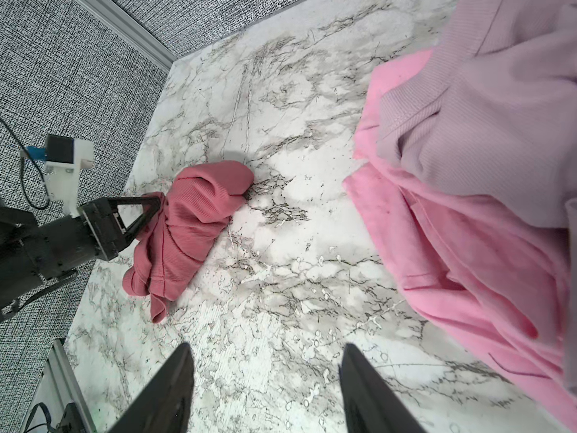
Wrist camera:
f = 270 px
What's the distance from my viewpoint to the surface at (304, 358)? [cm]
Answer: 25.7 centimetres
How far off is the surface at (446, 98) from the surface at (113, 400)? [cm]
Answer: 55.7 centimetres
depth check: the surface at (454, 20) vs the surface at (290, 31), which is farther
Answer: the surface at (290, 31)
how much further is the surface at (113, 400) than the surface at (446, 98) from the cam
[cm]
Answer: 24.3 centimetres
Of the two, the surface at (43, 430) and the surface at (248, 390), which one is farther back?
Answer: the surface at (43, 430)
